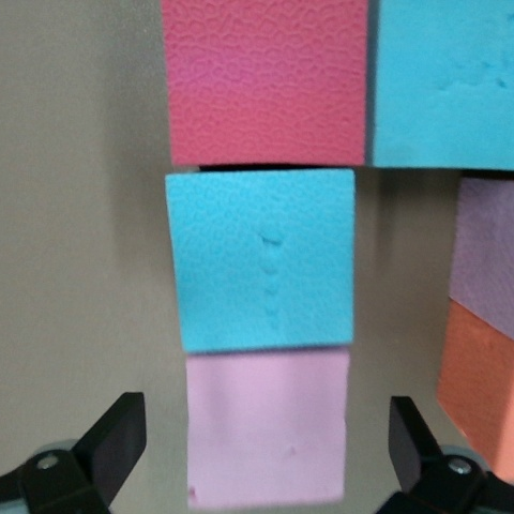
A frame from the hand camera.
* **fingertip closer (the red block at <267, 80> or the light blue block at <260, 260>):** The light blue block.
